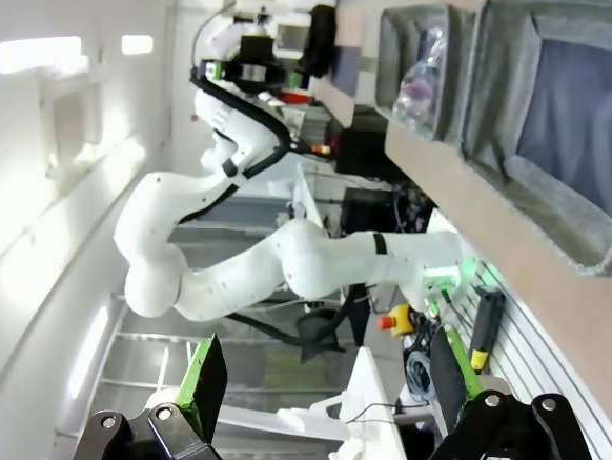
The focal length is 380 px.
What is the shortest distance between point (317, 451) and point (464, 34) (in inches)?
106.63

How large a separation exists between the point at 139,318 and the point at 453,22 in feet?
12.444

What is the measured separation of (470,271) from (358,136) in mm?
1179

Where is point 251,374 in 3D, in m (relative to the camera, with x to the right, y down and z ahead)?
(-0.484, 1.295, 3.303)

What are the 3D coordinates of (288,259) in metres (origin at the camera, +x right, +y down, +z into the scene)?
(-0.034, 0.057, 0.752)

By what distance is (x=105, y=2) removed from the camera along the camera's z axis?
2835mm

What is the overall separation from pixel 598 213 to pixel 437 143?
1.290 ft

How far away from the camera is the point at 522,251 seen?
0.432 meters

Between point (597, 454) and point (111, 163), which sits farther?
point (111, 163)

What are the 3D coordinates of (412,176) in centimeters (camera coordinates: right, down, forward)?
(21.9, -11.0, 77.1)

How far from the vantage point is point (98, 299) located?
320.0cm

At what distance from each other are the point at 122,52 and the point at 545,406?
4.298 meters

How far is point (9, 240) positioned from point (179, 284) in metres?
1.861

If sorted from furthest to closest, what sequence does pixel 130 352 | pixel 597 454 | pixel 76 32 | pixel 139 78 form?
pixel 139 78
pixel 130 352
pixel 76 32
pixel 597 454

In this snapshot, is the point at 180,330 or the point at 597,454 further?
the point at 180,330

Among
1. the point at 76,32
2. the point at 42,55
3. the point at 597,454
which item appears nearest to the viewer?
the point at 597,454

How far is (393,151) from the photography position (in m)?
0.875

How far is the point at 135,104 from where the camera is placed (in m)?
3.952

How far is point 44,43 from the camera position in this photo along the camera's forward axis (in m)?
1.994

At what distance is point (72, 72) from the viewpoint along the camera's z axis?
2.441m

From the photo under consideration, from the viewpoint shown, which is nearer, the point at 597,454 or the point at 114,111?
the point at 597,454

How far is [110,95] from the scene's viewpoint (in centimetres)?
323.9

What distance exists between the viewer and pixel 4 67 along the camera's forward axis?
1.612 meters
